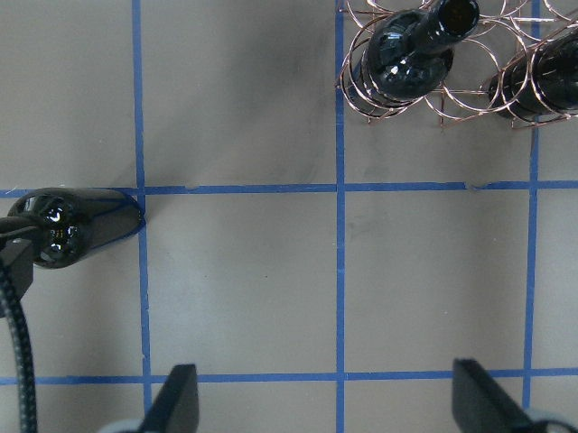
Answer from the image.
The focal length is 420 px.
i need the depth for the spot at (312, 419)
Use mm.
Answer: 533 millimetres
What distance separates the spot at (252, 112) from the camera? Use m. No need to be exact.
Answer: 0.50 metres
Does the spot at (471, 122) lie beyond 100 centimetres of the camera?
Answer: nope
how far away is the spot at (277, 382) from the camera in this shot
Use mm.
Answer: 530 millimetres
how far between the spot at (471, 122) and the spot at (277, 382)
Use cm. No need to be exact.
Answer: 40 centimetres
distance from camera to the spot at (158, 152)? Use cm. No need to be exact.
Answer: 51 centimetres
